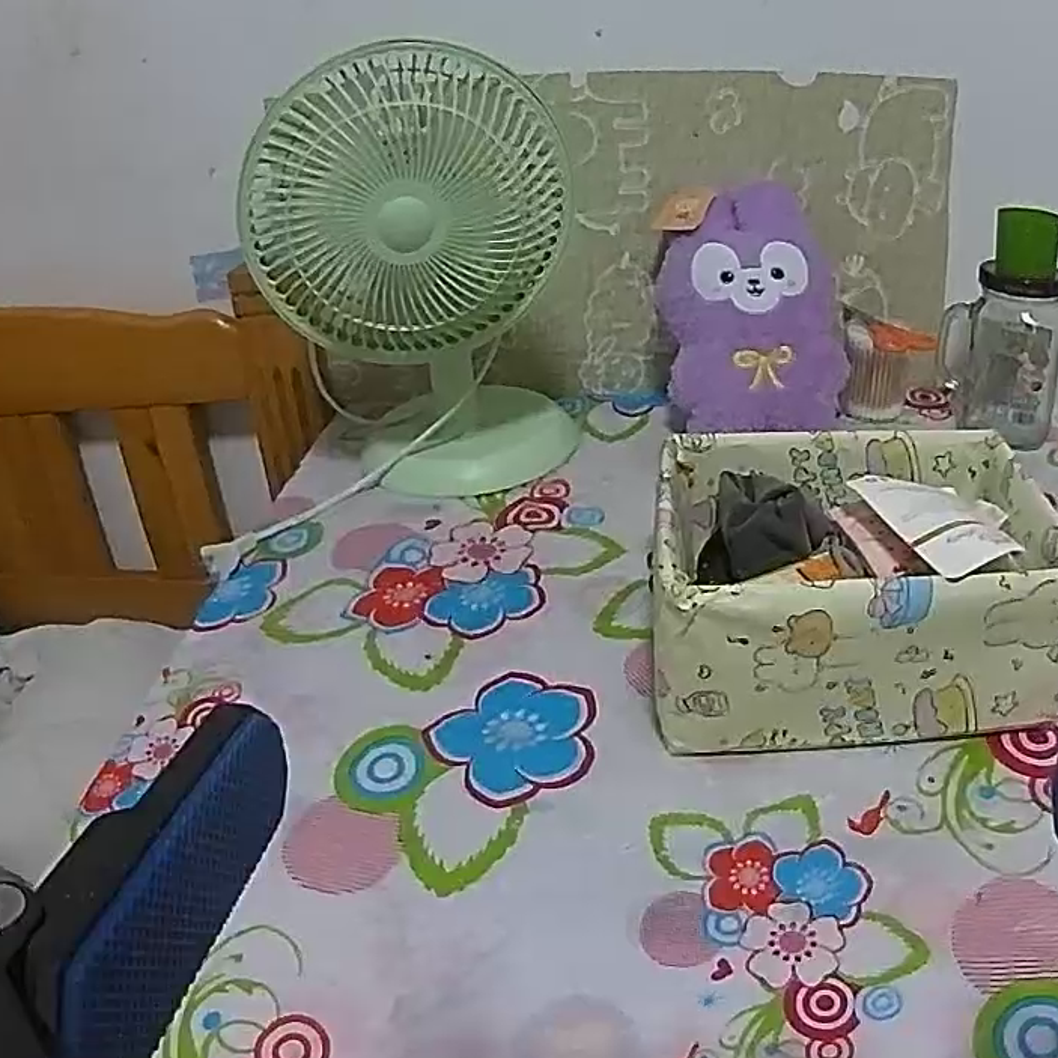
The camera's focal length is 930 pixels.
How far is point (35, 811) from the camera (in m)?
0.47
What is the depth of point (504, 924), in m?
0.34
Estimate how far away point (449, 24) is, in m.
0.69
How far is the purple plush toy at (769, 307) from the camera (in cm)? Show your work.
Real span ≈ 14.1 cm
Edge pixels: (662, 321), (839, 299)
Span in the image = √((839 - 662)² + (321 - 299)²) = 178 px
Distance from the camera = focal length × real span / span in the image = 930 × 14.1 / 178 = 73.7 cm
